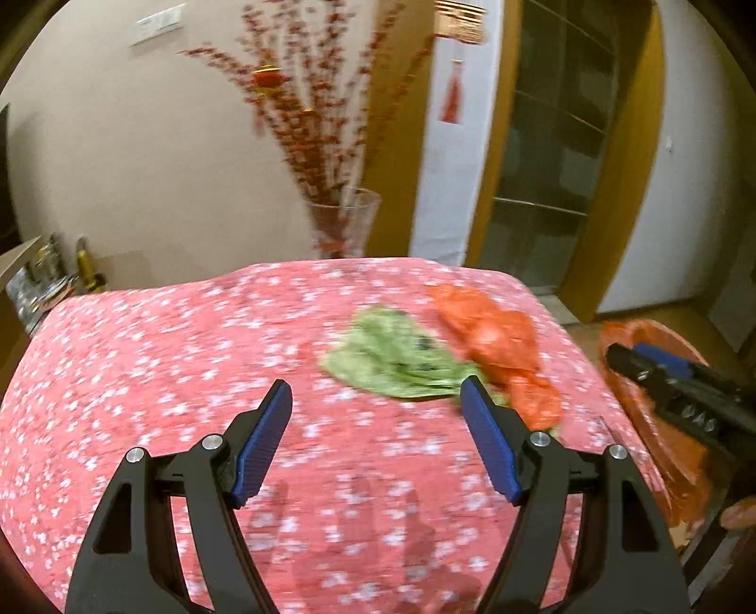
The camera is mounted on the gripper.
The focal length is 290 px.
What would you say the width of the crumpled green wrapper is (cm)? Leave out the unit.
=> 9.1
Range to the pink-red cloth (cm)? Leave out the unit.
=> 21.1
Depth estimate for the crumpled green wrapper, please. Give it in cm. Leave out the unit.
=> 22.4
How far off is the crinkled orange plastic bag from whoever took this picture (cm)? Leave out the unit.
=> 21.5
